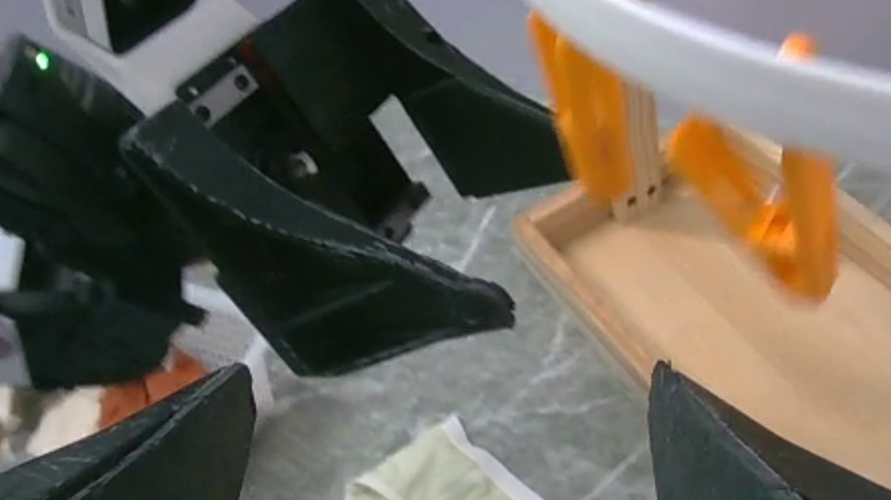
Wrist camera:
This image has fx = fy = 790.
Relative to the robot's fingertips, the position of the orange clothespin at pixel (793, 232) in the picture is higher.
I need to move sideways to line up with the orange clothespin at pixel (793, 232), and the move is 7.4 cm to the right.
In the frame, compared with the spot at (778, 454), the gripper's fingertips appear higher.
